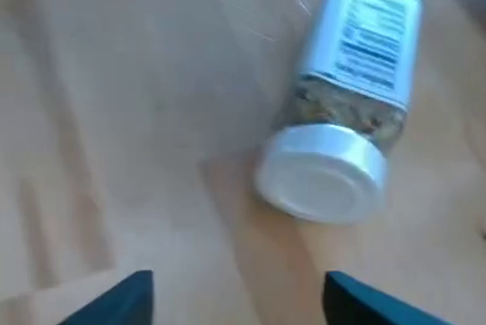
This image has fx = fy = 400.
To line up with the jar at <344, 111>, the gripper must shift right.
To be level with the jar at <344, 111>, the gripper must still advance 5.0cm.
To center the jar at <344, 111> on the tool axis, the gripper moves 3.9cm to the right and 4.1cm up.
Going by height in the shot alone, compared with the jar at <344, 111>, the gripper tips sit lower.
